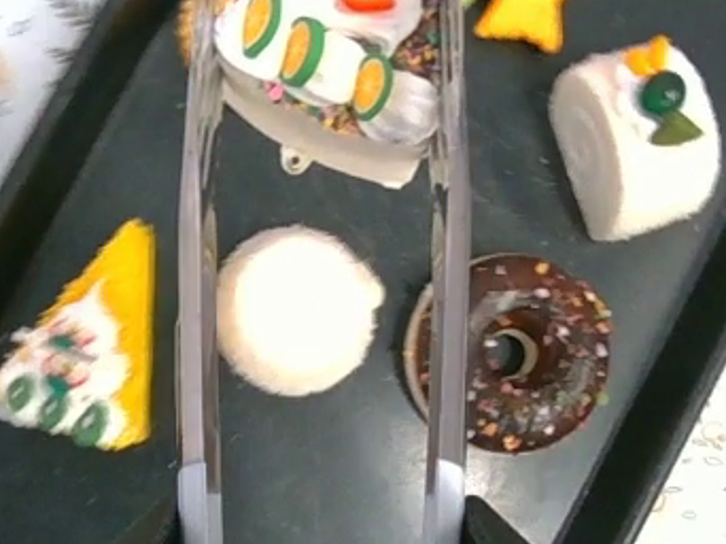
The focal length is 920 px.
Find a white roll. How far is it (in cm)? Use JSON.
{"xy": [637, 137], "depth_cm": 28.5}
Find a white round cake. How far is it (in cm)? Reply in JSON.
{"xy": [298, 311], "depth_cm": 29.5}
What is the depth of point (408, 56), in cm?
16.6
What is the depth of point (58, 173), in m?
0.306
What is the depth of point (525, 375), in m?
0.311
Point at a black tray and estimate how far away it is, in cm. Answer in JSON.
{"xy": [724, 279], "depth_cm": 32.3}
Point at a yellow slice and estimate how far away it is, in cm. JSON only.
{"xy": [75, 349], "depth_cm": 27.9}
